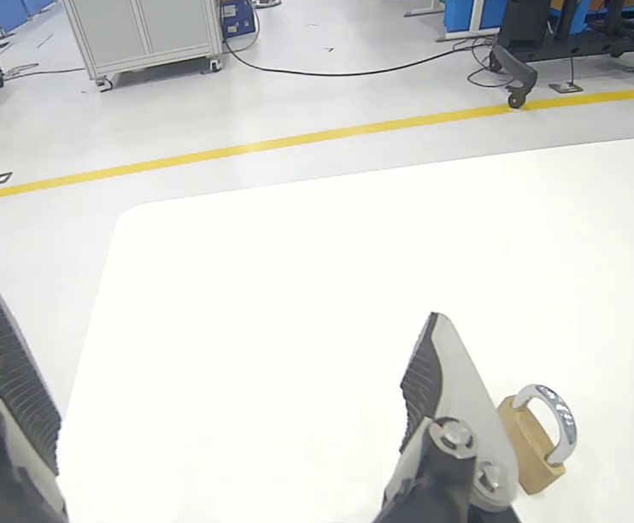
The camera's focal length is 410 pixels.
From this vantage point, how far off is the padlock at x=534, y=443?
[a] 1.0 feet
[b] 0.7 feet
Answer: b
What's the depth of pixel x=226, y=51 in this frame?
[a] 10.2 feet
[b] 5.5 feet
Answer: a
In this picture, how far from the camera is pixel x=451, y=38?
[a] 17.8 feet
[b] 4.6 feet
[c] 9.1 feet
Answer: c
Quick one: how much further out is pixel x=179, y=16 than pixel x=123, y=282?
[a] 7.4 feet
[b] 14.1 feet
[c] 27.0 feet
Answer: a
